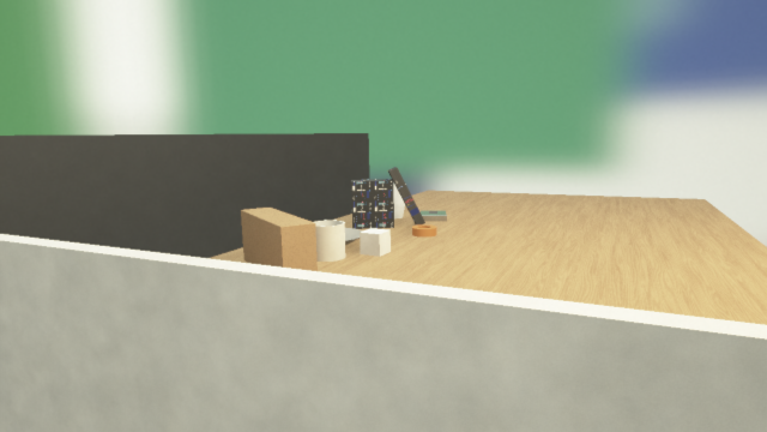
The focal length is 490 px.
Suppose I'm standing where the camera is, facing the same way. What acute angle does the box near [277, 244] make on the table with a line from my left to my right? 58 degrees.
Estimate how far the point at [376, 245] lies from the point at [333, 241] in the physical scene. 3.6 inches.
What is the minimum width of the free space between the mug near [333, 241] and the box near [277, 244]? 0.6 inches.
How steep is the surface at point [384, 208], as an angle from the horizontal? 90 degrees.
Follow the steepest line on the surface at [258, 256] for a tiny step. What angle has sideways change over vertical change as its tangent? 0 degrees.
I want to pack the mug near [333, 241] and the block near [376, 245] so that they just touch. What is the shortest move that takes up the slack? 1.3 inches.
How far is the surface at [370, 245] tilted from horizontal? 90 degrees.
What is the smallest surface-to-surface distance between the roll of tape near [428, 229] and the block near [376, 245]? 6.3 inches.
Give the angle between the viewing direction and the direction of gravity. 81 degrees.
